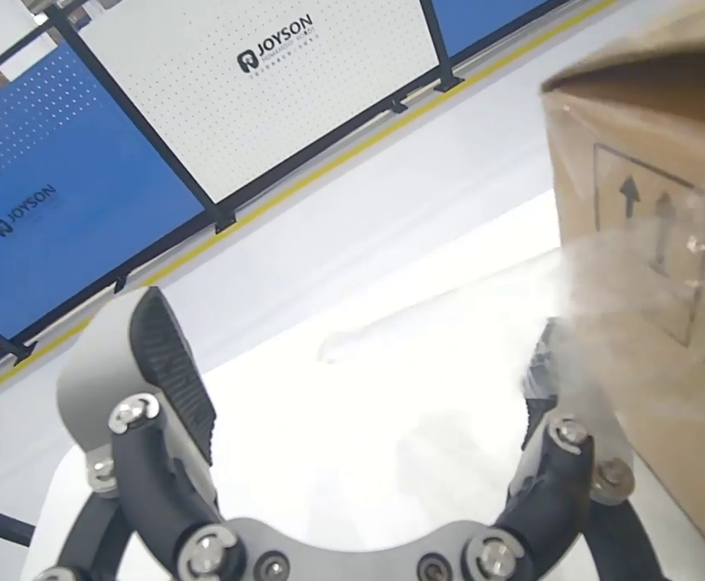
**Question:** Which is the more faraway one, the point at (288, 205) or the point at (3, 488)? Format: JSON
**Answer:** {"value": "point at (288, 205)"}

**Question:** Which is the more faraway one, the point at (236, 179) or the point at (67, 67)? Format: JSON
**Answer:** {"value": "point at (236, 179)"}

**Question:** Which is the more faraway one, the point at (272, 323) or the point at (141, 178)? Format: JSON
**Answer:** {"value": "point at (141, 178)"}

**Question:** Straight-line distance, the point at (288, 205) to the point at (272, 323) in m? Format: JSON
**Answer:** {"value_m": 0.81}

